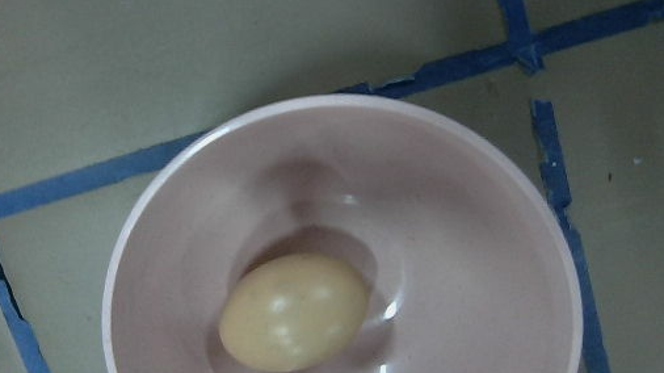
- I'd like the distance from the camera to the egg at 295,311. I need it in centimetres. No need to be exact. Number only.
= 22
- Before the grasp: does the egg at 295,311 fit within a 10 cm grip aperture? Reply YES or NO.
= YES
